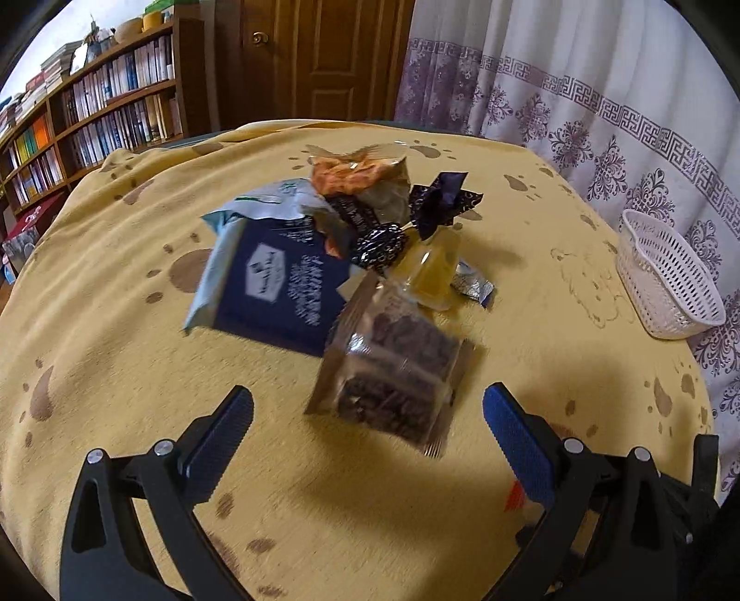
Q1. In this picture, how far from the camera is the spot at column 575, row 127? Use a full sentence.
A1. Measured from the camera, the spot at column 575, row 127 is 36.3 centimetres away.

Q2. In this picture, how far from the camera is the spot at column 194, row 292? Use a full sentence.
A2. Measured from the camera, the spot at column 194, row 292 is 17.1 centimetres away.

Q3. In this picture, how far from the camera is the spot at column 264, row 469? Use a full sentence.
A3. Measured from the camera, the spot at column 264, row 469 is 11.6 centimetres away.

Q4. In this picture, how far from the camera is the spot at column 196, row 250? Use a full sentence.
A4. Measured from the camera, the spot at column 196, row 250 is 19.3 centimetres away.

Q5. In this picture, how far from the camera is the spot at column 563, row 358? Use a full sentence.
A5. Measured from the camera, the spot at column 563, row 358 is 17.0 centimetres away.

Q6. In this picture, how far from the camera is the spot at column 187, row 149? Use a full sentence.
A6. Measured from the camera, the spot at column 187, row 149 is 26.5 centimetres away.

